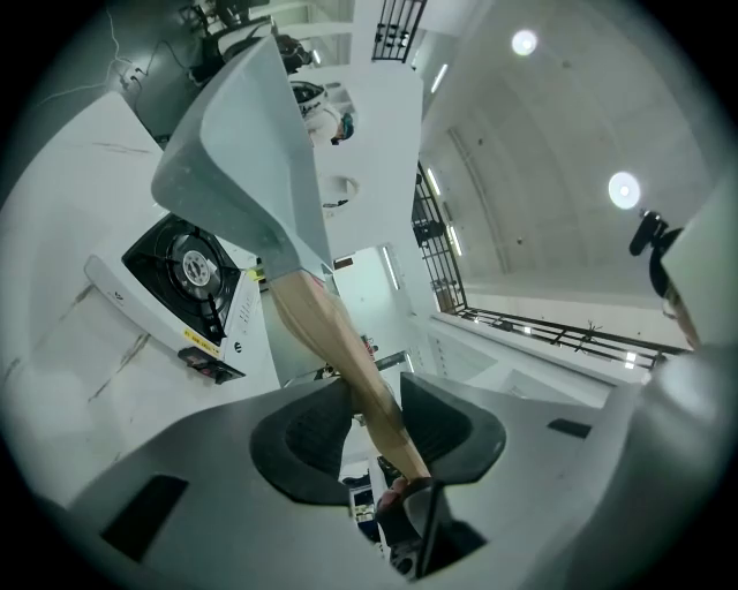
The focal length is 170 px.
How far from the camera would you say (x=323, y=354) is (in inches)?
3.48

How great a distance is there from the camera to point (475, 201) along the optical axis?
4.66m

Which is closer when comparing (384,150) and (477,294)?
(384,150)

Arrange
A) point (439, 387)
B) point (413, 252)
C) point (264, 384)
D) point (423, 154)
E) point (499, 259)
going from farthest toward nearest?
point (423, 154), point (499, 259), point (413, 252), point (264, 384), point (439, 387)

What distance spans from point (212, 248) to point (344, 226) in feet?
6.51

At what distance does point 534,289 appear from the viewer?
3542mm

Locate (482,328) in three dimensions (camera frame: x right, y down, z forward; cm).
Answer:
(171.2, 56.0, 240.5)

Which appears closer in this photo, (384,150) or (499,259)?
(384,150)

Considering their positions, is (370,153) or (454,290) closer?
(370,153)

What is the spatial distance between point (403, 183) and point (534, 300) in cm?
411.7

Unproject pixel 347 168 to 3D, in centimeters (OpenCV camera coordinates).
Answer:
(-32.9, -168.5, 205.2)

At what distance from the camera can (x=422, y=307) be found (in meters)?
4.16

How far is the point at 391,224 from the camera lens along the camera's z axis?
227.0 centimetres

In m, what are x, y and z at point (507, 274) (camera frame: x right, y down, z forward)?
(4.175, -0.559, 4.545)

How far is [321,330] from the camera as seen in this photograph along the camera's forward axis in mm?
86

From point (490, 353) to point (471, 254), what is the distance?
4.76 m

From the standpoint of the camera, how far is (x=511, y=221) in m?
3.85

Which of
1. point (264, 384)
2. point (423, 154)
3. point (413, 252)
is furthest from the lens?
point (423, 154)

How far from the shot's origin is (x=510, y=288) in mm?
4186

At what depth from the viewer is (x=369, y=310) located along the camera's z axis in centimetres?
462.6

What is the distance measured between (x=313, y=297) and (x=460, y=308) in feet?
15.88

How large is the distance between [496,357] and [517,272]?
4.13 metres

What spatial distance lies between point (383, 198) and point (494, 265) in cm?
460.8
